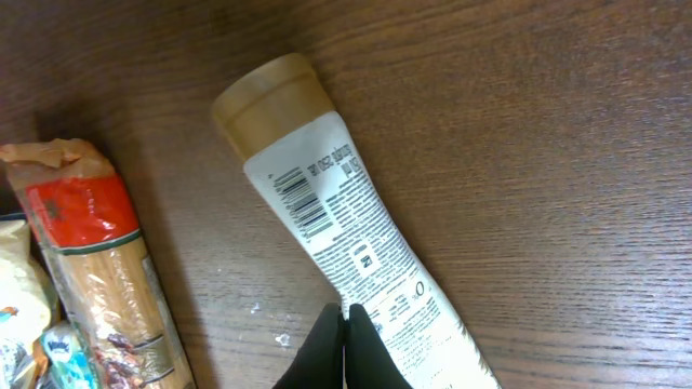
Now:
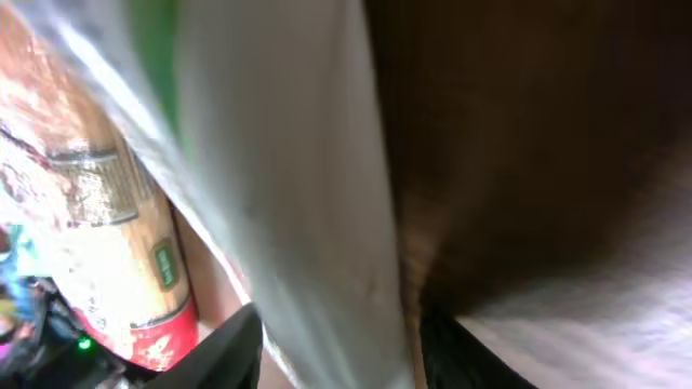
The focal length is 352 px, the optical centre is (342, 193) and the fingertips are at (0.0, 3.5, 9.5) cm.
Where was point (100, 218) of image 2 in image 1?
[154, 376]
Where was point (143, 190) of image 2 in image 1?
[175, 353]
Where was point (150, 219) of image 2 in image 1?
[179, 370]
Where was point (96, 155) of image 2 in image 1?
[155, 338]
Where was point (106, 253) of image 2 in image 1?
out of view
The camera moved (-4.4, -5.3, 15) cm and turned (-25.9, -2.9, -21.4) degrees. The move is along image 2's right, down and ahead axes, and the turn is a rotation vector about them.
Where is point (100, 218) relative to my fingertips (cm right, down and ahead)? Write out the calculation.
Same point in image 1: (154, 376)
Lens distortion: small
Corrected for the turn = (154, 376) rotated by (25.9, 2.9, 21.4) degrees = (169, 136)
Parallax in y = 136 - 218 = -82 px
Pixels from centre = 136 - 193 = -57 px
Depth = (focal length · move down - pixels from centre · move ahead) / parallax = (352 · (-5.3) - (-57) · 15) / (-82) = (-1865.6 - (-855)) / (-82) = -1010.6 / (-82) = 12.3 cm
Right of the camera ≈ -8.6 cm
Down from the camera ≈ 0.9 cm
From the fingertips = (right, down, depth) - fingertips = (-8.6, 0.9, 12.3) - (0.0, 3.5, 9.5) = (-8.6, -2.6, 2.8) cm
Is that point where the fingertips would close? no
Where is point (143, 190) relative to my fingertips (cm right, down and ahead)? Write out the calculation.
Same point in image 1: (175, 353)
Lens distortion: small
Corrected for the turn = (175, 353) rotated by (25.9, 2.9, 21.4) degrees = (190, 124)
Parallax in y = 124 - 190 = -66 px
Pixels from centre = 124 - 193 = -69 px
Depth = (focal length · move down - pixels from centre · move ahead) / parallax = (352 · (-5.3) - (-69) · 15) / (-66) = (-1865.6 - (-1035)) / (-66) = -830.6 / (-66) = 12.6 cm
Right of the camera = (x - centre x) · depth / focal length = (143 - 342) · 12.6 / 352 = -7.1 cm
Down from the camera = (y - centre y) · depth / focal length = (190 - 193) · 12.6 / 352 = -0.1 cm
From the fingertips = (right, down, depth) - fingertips = (-7.1, -0.1, 12.6) - (0.0, 3.5, 9.5) = (-7.1, -3.6, 3.1) cm
Is that point where the fingertips would close? no
